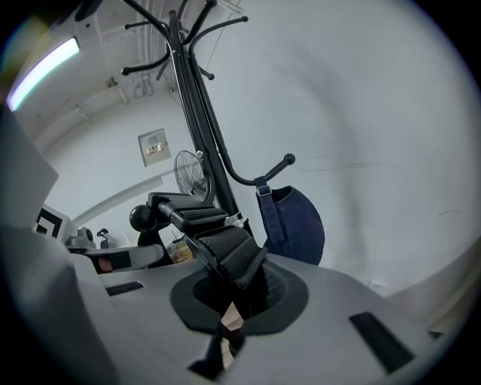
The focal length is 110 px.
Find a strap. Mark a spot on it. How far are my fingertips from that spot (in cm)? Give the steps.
Where the fingertips would meet: pixel (234, 246), depth ≈ 10.7 cm
Strap: pixel (264, 192), depth ≈ 18.1 cm
Ahead = object depth − fingertip depth = 18.1 − 10.7 = 7.4 cm
Right of the fingertips ≈ 4.5 cm
Down from the fingertips ≈ -5.4 cm
Distance = √(ahead² + right² + down²) = √(7.4² + 4.5² + (-5.4)²) = 10.2 cm
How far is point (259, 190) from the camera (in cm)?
18.3
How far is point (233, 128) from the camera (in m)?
0.836
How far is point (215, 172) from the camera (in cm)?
17.2
